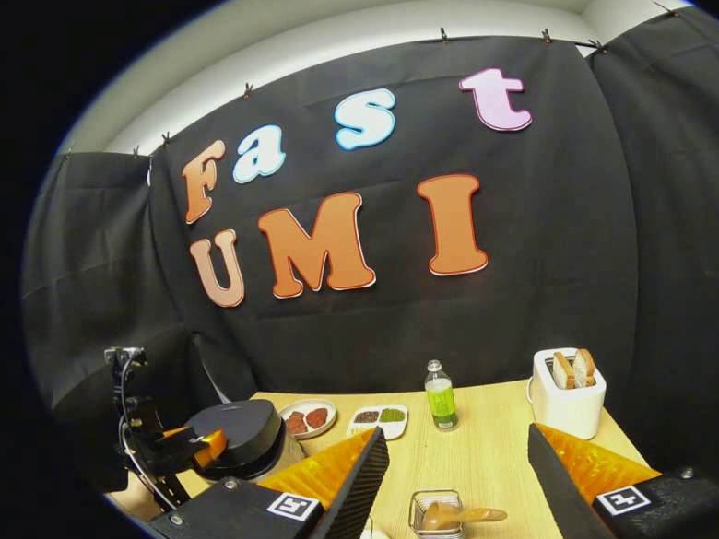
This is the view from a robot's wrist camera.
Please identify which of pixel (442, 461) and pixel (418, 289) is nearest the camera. pixel (442, 461)
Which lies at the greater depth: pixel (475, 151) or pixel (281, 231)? pixel (281, 231)
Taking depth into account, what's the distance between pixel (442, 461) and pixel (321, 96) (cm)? 123.1 centimeters
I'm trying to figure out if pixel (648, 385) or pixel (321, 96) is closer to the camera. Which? pixel (648, 385)
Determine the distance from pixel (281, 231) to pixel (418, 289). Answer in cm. 48.7 centimeters
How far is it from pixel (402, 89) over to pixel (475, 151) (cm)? 34.4 centimeters
